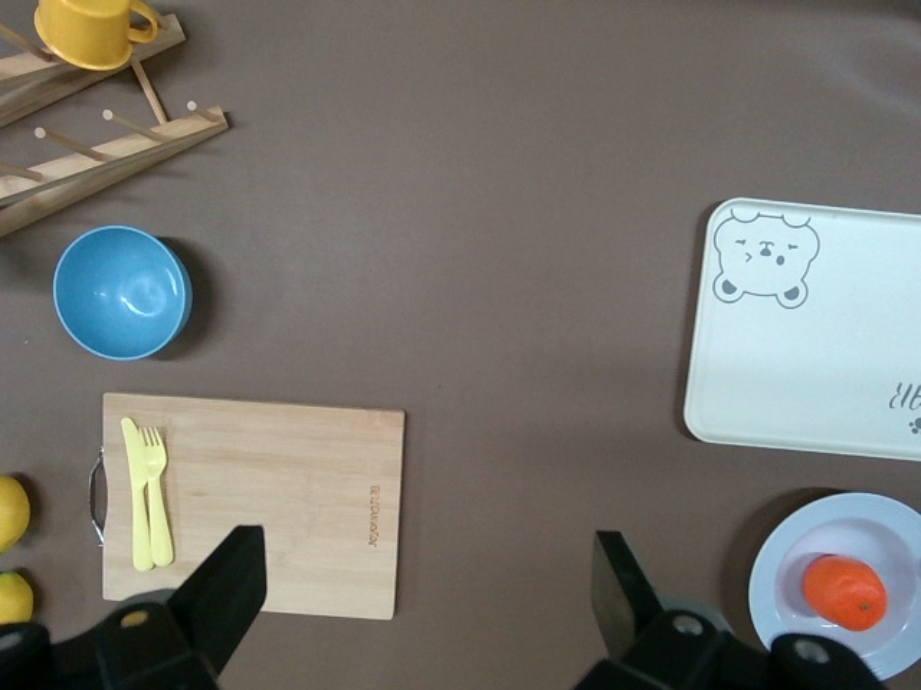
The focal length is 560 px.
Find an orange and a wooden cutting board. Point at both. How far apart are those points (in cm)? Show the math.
Orange: pixel (842, 588), depth ≈ 58.2 cm
Wooden cutting board: pixel (308, 473), depth ≈ 61.0 cm
Offset across the image ≈ 58.1 cm
Depth offset = 61.0 − 58.2 = 2.8 cm
Distance = √(offset across the image² + depth offset²) = √(58.1² + 2.8²) = 58.2 cm
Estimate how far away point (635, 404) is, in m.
0.615
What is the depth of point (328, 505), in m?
0.613
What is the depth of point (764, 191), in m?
0.597
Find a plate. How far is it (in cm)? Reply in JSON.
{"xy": [871, 528], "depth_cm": 61.6}
